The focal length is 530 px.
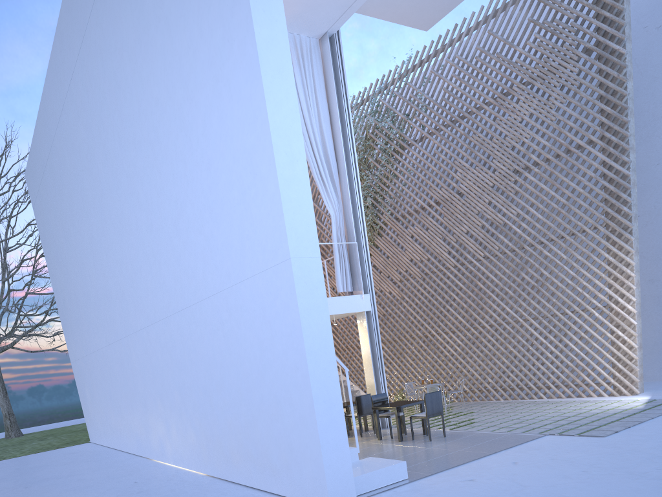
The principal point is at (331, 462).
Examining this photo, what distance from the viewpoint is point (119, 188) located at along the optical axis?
15.7 feet

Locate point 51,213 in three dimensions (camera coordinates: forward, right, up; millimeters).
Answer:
(7480, -3932, 3503)

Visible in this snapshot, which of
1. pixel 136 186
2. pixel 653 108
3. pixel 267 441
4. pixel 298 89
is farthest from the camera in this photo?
pixel 653 108

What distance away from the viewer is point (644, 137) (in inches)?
221

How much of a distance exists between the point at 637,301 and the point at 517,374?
1443 millimetres

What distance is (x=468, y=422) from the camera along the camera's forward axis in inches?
206

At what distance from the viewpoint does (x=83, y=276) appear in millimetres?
6767

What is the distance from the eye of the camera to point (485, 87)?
18.7 ft

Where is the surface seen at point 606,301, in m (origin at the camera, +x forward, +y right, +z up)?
(5.32, 2.75, 1.61)

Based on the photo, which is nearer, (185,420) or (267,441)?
(267,441)

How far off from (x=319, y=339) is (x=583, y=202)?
156 inches

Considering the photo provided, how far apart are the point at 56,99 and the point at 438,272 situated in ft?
15.5

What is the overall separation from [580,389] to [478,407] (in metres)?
1.31

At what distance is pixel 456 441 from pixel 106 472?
370 cm

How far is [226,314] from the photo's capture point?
3578mm

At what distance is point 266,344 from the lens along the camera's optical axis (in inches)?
127

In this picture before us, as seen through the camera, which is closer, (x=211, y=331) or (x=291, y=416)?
(x=291, y=416)

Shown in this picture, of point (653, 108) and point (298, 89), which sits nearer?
point (298, 89)

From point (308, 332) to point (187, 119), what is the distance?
1.74m

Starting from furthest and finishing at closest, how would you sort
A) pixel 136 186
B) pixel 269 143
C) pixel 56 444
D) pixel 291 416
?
pixel 56 444 → pixel 136 186 → pixel 291 416 → pixel 269 143

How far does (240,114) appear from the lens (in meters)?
2.85

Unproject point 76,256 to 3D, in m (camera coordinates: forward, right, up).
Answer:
(6.83, -3.27, 2.64)

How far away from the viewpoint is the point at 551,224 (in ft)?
18.2
